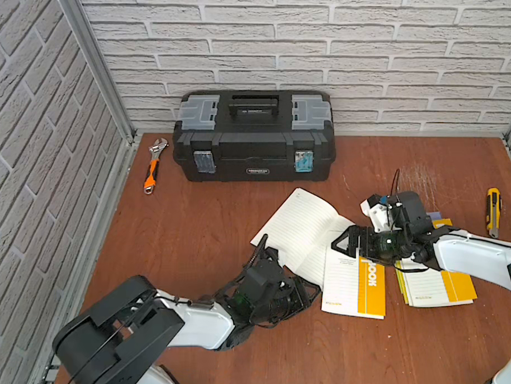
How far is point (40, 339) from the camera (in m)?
0.866
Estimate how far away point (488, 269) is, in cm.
58.1
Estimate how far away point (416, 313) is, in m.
0.887
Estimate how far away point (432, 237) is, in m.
0.704
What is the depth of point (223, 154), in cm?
100.9
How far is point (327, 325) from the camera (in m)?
0.873
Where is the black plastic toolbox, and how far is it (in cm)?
(219, 135), 98.0 cm
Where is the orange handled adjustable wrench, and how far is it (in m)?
(151, 176), 1.108 m
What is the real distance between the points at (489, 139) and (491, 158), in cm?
8.1
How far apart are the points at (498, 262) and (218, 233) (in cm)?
66.4
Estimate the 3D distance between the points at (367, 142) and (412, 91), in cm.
19.4
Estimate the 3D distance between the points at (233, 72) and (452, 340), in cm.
85.2
